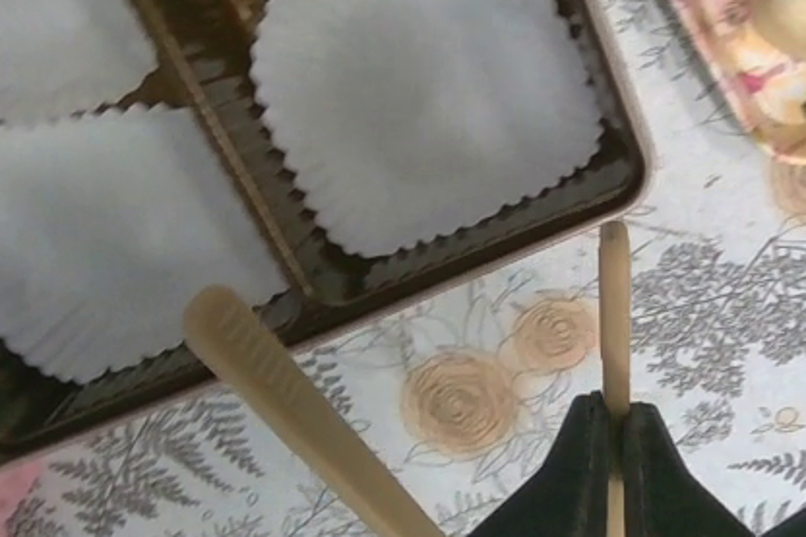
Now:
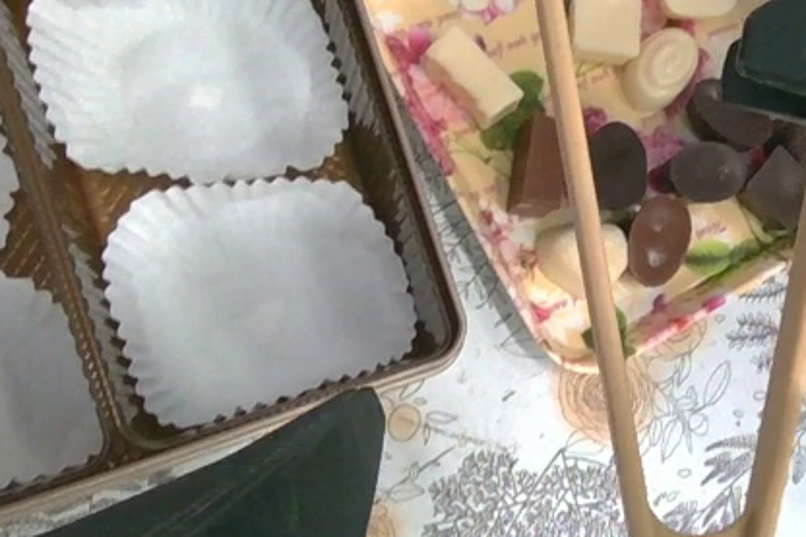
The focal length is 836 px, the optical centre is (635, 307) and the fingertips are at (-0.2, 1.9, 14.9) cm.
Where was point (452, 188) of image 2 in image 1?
out of view
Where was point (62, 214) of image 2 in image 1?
[191, 31]
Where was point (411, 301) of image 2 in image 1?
[592, 94]
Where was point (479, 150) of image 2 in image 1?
out of view
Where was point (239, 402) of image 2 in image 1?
[420, 229]
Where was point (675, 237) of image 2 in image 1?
out of view
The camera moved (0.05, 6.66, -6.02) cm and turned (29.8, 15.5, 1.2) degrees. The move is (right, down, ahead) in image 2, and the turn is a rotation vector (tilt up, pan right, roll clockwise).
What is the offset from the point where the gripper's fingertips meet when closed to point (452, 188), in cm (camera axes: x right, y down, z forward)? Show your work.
In image 1: out of view, so can't triangulate
Estimated depth ≈ 29.9 cm
Right of the camera = (x − centre x) × depth / focal length = (452 − 635) × 29.9 / 836 = -6.5 cm
Down from the camera = (y − centre y) × depth / focal length = (188 − 307) × 29.9 / 836 = -4.3 cm
Offset = (right, down, depth) − fingertips = (-6.5, -4.3, 29.9) − (-0.2, 1.9, 14.9) = (-6.3, -6.2, 15.0) cm
Is that point where the fingertips would close? no
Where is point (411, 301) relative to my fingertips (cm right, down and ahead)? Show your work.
In image 1: (592, 94)
Lens distortion: small
With the camera's turn undone = (592, 94) rotated by (-29.8, -15.5, -1.2) degrees = (350, 546)
Disparity in y = 546 − 301 = 245 px
Pixels from centre = 546 − 307 = 239 px
Depth = (focal length × move down − pixels from centre × move ahead) / disparity = (836 × 6.66 − 239 × (-6.02)) / 245 = (5567.76 − (-1438.78)) / 245 = 7006.54 / 245 = 28.6 cm
Right of the camera = (x − centre x) × depth / focal length = (411 − 635) × 28.6 / 836 = -7.7 cm
Down from the camera = (y − centre y) × depth / focal length = (301 − 307) × 28.6 / 836 = -0.2 cm
Offset = (right, down, depth) − fingertips = (-7.7, -0.2, 28.6) − (-0.2, 1.9, 14.9) = (-7.5, -2.1, 13.7) cm
Is that point where the fingertips would close? no
